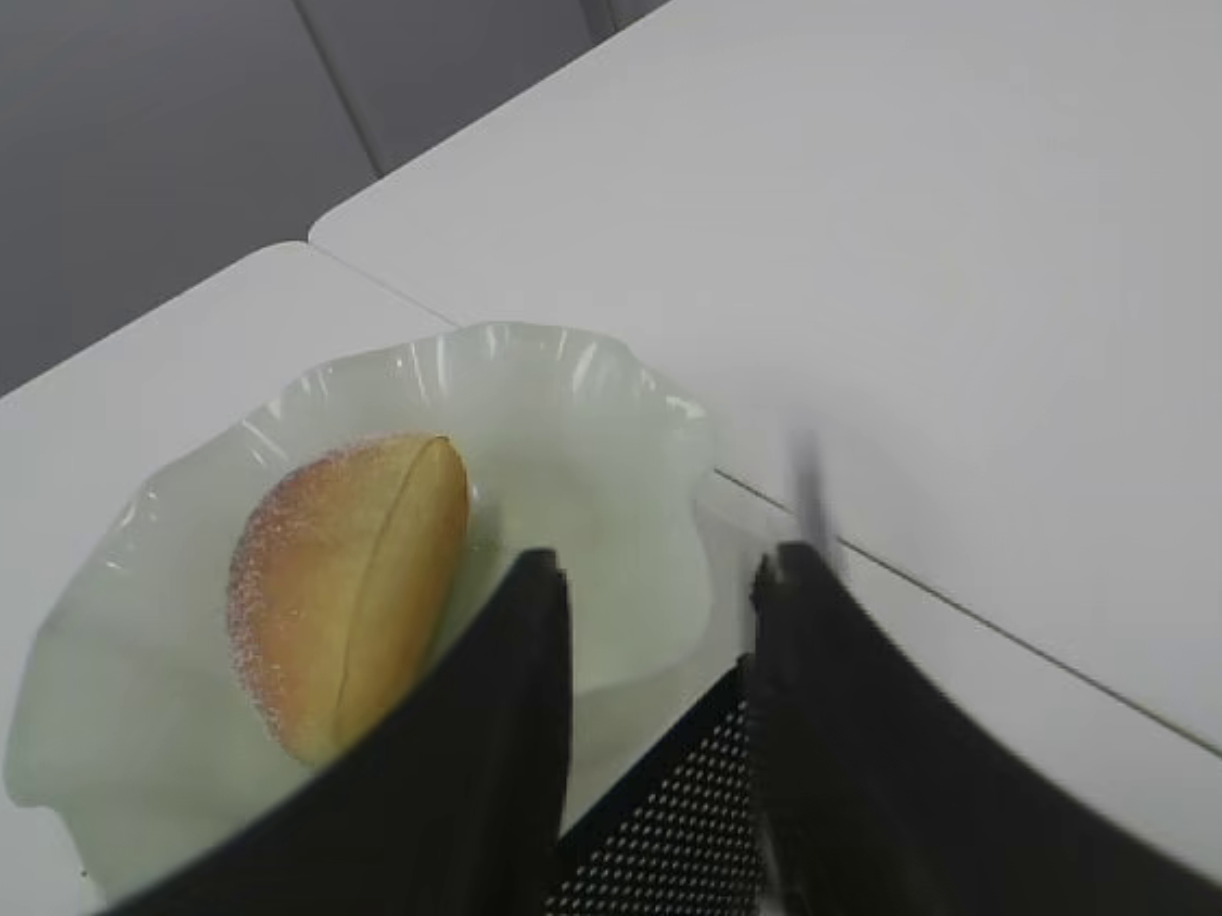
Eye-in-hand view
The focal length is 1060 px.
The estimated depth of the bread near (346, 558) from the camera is 12.9 in.
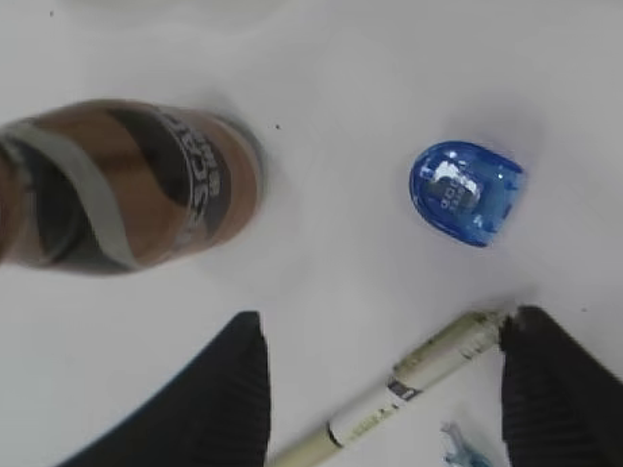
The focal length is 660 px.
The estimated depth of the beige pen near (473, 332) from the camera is 10.3 in.
